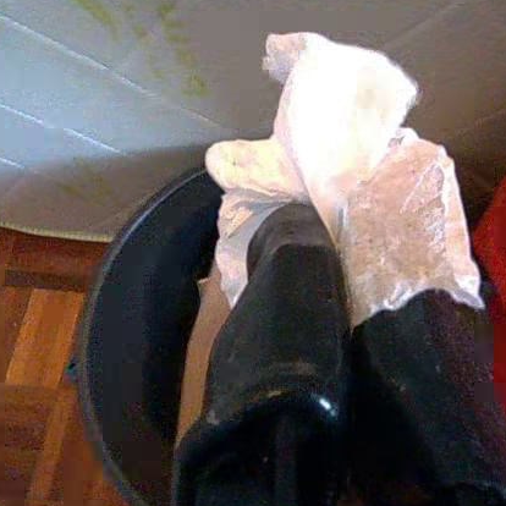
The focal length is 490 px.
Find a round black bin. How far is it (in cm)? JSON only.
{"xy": [128, 337], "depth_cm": 39.5}
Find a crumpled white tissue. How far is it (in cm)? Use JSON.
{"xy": [336, 166], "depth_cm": 9.4}
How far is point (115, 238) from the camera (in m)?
0.376
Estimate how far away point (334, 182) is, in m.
0.092
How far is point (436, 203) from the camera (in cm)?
7.9
